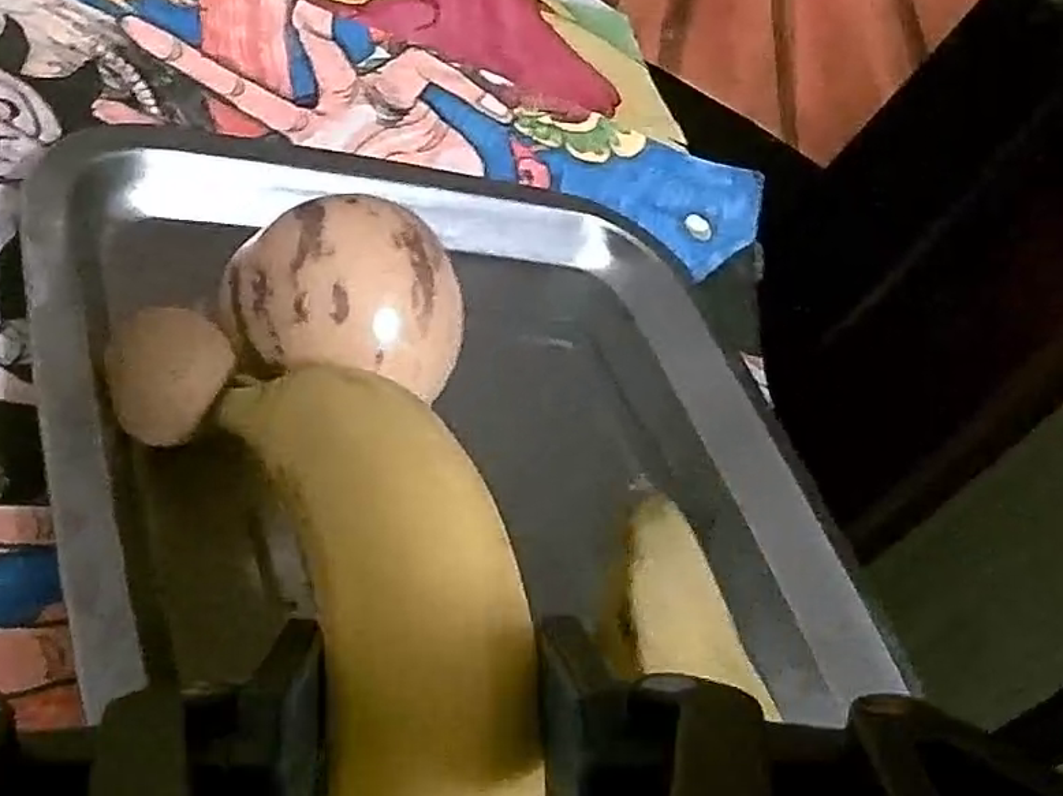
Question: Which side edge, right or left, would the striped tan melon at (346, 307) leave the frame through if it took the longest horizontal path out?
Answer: right

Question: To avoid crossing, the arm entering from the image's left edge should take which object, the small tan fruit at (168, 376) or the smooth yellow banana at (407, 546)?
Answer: the small tan fruit

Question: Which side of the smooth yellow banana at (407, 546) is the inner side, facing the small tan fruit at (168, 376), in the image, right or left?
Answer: left

